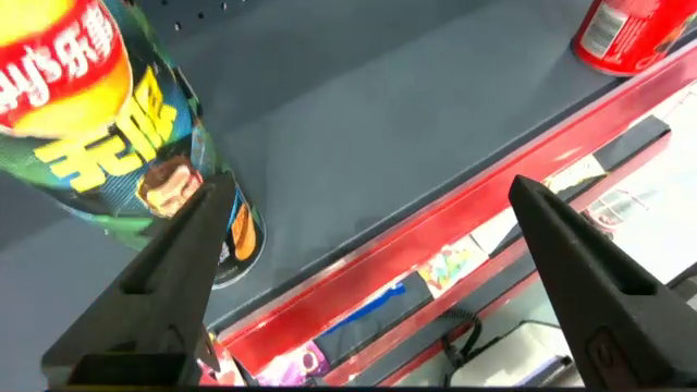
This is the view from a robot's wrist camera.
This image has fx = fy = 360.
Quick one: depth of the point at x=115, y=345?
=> 66mm
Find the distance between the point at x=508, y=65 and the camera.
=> 296mm
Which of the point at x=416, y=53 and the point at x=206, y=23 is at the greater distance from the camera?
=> the point at x=206, y=23
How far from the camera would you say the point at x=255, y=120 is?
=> 291mm
